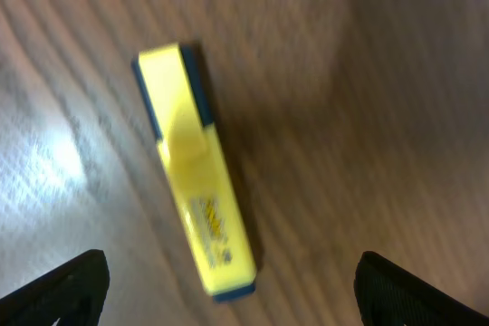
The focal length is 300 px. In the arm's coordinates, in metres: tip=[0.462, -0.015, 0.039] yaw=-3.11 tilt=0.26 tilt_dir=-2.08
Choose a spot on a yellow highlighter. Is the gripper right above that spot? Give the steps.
Yellow highlighter: pixel (166, 64)
Spot straight below the gripper: (216, 222)
Gap right in the picture ≈ -0.019 m
Gap up in the picture ≈ 0.065 m
Picture right, in the arm's axes = (cos(yaw), sin(yaw)) = (cos(-3.11), sin(-3.11)) = (-1.000, -0.032)
Picture up, in the arm's axes = (-sin(yaw), cos(yaw)) = (0.032, -1.000)
Move = gap right · picture right + gap up · picture up = -0.019 · (-1.000, -0.032) + 0.065 · (0.032, -1.000) = (0.021, -0.064) m
New position = tip + move = (0.462, -0.015) + (0.021, -0.064) = (0.483, -0.079) m
Length of the move = √(0.021² + (-0.064)²) = 0.067 m
Lined up (within 0.02 m)? 0.067 ≥ 0.02, so no
